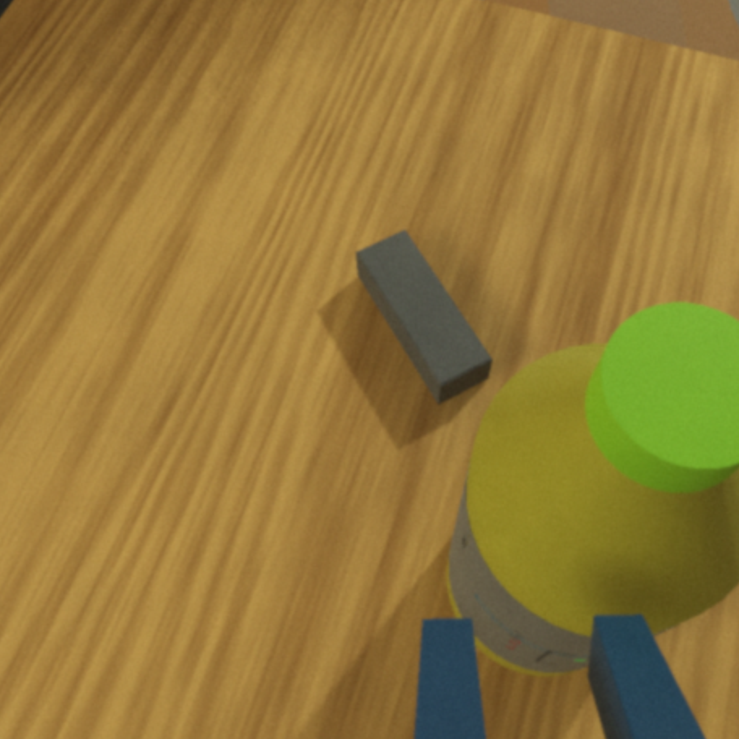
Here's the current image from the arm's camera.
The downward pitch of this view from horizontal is 65°.
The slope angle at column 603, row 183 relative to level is 0°.
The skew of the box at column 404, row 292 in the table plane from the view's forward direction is 24°.
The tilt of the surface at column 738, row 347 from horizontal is 0°.
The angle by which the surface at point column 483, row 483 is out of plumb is 31°.
